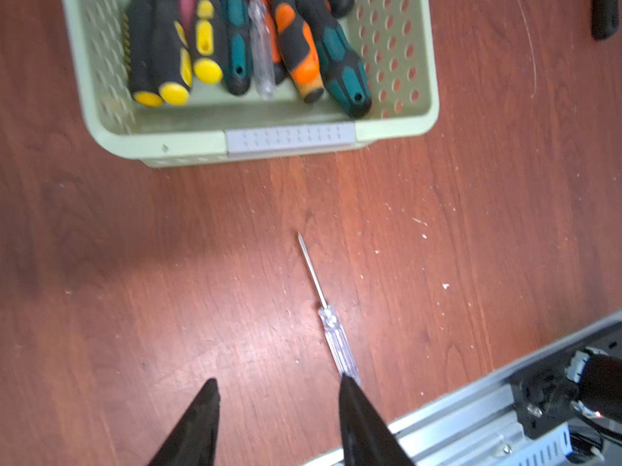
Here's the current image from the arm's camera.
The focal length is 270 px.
the pale green rectangular plastic bin seen at x=391, y=41 up/down offset (gripper frame) (cm; use signs: + is down) = -12.0
distance, fingertips to the orange-and-black screwdriver seen at x=293, y=33 (cm) = 22.0
L/R of the pale green rectangular plastic bin seen at x=391, y=41 w.r.t. gripper = right
